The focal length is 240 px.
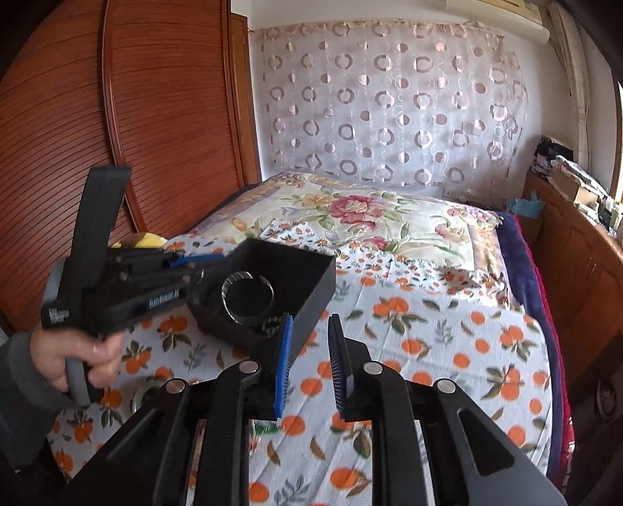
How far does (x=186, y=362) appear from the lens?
228 millimetres

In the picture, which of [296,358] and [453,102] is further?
[453,102]

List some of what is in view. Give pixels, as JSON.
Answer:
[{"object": "silver bangle", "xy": [248, 298]}]

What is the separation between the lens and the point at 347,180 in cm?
205.1

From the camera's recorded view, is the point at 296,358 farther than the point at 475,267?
No

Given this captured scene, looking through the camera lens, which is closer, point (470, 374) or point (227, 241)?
point (470, 374)

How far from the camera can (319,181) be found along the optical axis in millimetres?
1372

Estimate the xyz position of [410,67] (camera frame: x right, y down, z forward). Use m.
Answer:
(0.761, -1.482, 1.244)

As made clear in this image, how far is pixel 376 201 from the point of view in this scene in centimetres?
115.5

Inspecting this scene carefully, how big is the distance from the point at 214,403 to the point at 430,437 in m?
0.07

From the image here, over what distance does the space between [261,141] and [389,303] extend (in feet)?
7.54

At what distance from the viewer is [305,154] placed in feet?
6.74

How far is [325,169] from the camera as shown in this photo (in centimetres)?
207.9

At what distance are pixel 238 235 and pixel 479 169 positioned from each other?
1.84 meters

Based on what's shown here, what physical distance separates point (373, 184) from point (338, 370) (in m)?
2.11

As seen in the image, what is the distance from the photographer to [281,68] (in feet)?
5.25

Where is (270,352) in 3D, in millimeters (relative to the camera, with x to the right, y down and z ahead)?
(-15, 35, 88)

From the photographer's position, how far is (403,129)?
1593 millimetres
